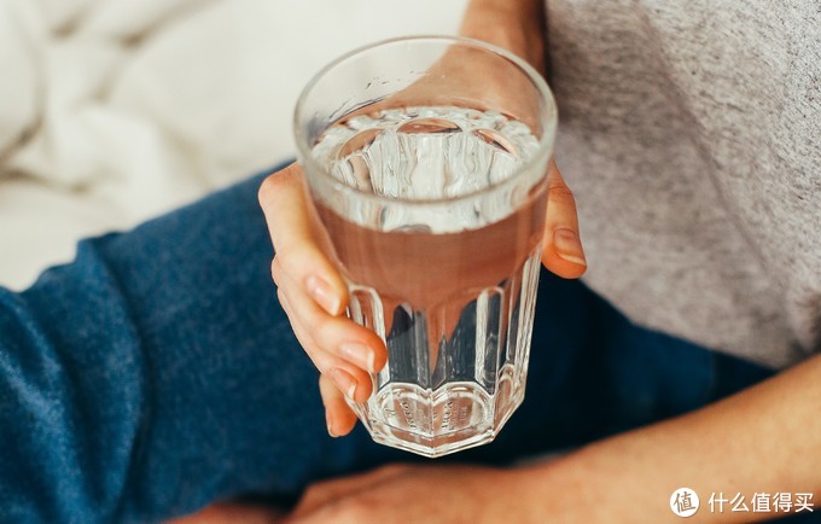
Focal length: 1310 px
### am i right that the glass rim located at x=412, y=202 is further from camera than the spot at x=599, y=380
no

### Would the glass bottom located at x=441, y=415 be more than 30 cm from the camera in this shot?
yes

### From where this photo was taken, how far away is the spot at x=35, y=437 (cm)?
The spot at x=35, y=437 sits about 53.5 cm away.

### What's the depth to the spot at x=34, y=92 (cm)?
Maybe 73.7 cm.

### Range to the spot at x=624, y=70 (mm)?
It's about 591 mm away.

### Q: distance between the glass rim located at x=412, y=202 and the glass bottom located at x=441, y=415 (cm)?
About 13.2 cm.

